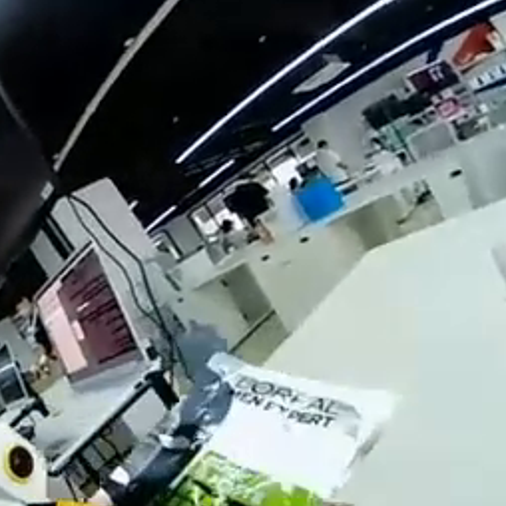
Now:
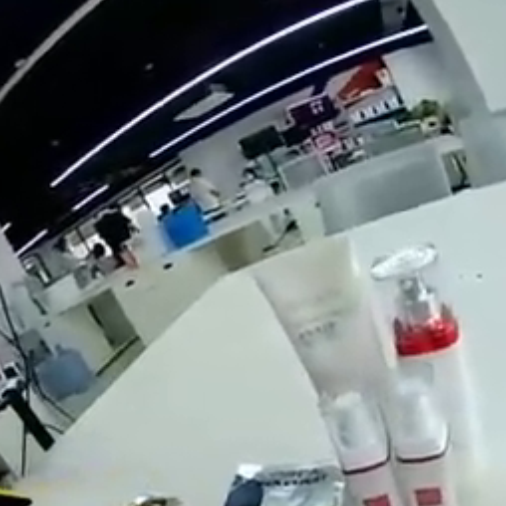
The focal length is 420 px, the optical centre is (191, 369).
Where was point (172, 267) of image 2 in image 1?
[308, 241]
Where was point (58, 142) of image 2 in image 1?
[179, 118]
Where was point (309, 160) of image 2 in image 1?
[435, 129]
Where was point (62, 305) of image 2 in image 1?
[196, 281]
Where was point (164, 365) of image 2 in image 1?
[318, 348]
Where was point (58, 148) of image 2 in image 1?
[179, 124]
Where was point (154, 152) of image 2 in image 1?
[277, 125]
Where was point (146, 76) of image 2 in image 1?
[260, 48]
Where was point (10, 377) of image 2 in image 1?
[154, 359]
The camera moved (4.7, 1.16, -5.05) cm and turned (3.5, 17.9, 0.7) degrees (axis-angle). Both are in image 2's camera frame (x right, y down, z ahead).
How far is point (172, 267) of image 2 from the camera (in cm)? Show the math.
In image 1: (308, 241)
Lens distortion: too large to triangulate
Depth by eye ≈ 285.3 cm
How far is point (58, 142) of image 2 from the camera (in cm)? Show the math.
In image 1: (179, 118)
Lens distortion: too large to triangulate
Depth by eye ≈ 426.7 cm
